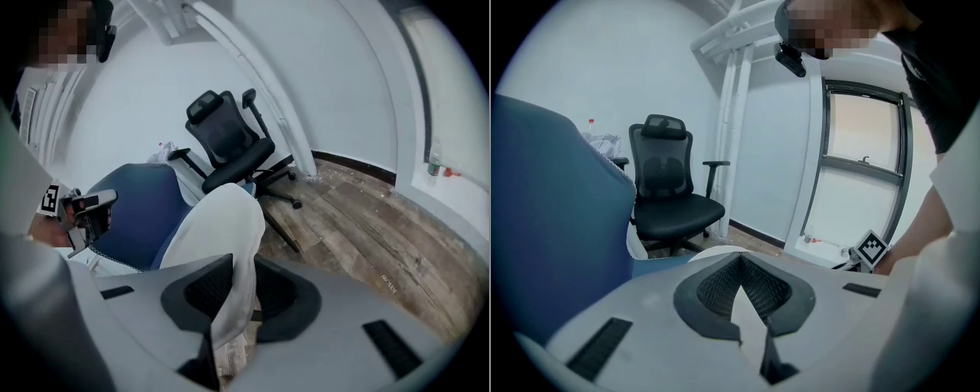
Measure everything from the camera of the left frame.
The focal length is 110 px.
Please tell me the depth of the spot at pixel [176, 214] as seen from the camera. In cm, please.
48.0

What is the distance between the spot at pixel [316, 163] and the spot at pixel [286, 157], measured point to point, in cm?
35.9

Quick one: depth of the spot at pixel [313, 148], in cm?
95.7

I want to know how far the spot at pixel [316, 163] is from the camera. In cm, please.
93.5

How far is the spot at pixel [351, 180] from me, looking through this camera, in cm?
58.5

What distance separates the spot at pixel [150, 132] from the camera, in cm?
90.2

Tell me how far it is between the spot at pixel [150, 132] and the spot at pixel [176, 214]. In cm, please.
109.2

